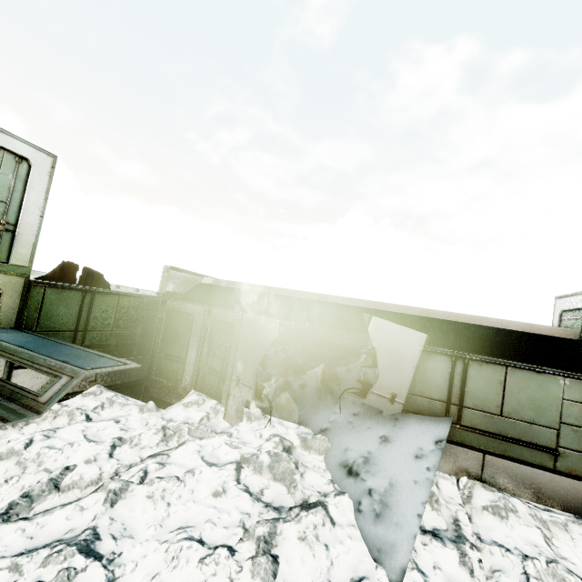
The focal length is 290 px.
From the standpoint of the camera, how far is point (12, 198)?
18.7 ft

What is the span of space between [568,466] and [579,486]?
352mm

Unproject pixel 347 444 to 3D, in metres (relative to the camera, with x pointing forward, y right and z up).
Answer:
(6.08, 1.19, -3.20)

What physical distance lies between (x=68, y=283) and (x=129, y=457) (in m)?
4.42

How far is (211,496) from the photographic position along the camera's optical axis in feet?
15.1

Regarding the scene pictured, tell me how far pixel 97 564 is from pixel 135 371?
19.7 feet

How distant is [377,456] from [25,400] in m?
5.59

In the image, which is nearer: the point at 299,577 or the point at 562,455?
the point at 299,577

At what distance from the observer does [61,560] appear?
3.26 m

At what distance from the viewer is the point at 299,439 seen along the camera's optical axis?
642 centimetres

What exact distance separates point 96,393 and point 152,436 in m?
2.40

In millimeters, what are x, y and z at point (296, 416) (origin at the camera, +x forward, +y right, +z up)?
(7547, 130, -3243)

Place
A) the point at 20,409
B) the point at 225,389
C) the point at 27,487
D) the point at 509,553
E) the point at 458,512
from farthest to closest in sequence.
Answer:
the point at 225,389
the point at 458,512
the point at 27,487
the point at 509,553
the point at 20,409

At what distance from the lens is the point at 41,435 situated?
5.43 m

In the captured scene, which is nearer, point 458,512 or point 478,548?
point 478,548

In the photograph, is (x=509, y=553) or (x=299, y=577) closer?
(x=299, y=577)

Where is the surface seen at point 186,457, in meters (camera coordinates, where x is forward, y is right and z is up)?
(5.39, -1.93, -3.09)

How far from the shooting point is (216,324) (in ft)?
26.9

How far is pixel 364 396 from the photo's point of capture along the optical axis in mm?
6578

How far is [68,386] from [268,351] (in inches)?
291

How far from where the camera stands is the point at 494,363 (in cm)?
586

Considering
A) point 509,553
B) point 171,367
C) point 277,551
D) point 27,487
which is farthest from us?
point 171,367

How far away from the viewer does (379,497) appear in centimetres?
463
